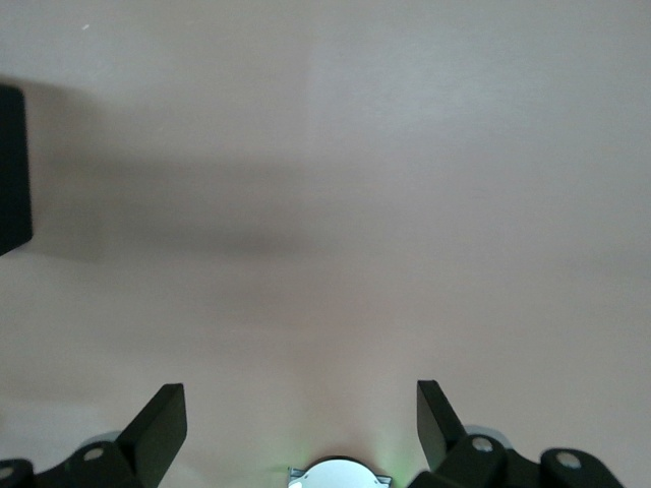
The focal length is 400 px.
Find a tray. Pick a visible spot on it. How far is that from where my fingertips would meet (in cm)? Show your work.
Where the fingertips would meet: pixel (302, 388), depth ~ 16.4 cm
Tray: pixel (11, 168), depth ~ 51.4 cm
Forward = object depth - fingertip depth = 51.4 - 16.4 = 35.0 cm
Right of the fingertips ~ -40.7 cm
Down from the fingertips ~ -16.2 cm
Straight-line distance = sqrt(forward**2 + right**2 + down**2) = sqrt(35.0**2 + (-40.7)**2 + (-16.2)**2) = 56.1 cm
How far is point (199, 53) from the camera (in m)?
0.505
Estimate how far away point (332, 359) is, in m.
0.640
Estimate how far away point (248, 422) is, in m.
0.687
